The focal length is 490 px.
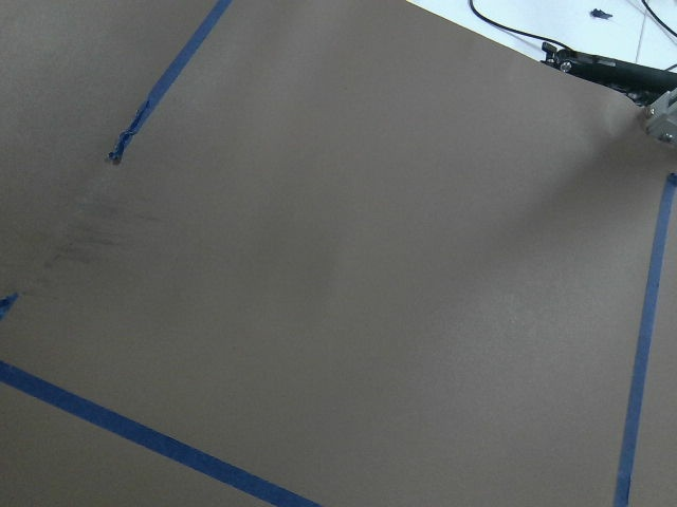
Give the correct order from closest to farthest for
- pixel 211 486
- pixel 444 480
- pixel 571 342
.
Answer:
1. pixel 211 486
2. pixel 444 480
3. pixel 571 342

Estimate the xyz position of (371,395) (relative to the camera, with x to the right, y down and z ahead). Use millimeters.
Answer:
(21, 87, 308)

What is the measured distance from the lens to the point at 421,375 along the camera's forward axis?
1.043 ft

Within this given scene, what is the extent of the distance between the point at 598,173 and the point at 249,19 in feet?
1.018

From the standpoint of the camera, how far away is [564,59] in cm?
50.6

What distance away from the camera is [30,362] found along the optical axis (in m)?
0.282

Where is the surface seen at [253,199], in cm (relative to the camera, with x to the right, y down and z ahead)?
(-5.9, -4.0, 34.2)

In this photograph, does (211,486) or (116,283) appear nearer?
(211,486)

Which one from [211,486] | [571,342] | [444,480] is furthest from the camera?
[571,342]

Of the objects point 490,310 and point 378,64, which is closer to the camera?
point 490,310

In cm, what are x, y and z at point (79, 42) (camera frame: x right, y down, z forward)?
(-19.2, -15.8, 36.2)

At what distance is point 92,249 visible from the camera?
311 mm

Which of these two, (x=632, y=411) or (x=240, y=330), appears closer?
(x=240, y=330)

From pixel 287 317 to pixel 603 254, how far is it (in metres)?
0.247

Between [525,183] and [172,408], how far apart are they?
0.301 metres

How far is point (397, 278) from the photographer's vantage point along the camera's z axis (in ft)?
1.113

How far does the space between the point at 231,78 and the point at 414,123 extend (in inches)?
5.71

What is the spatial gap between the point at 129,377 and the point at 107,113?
18.6 cm

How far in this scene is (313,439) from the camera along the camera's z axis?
0.294 metres

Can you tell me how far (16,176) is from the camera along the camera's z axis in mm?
319

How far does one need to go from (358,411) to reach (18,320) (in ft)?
0.686

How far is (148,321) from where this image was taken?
0.301 metres

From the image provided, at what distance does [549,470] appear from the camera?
310 millimetres
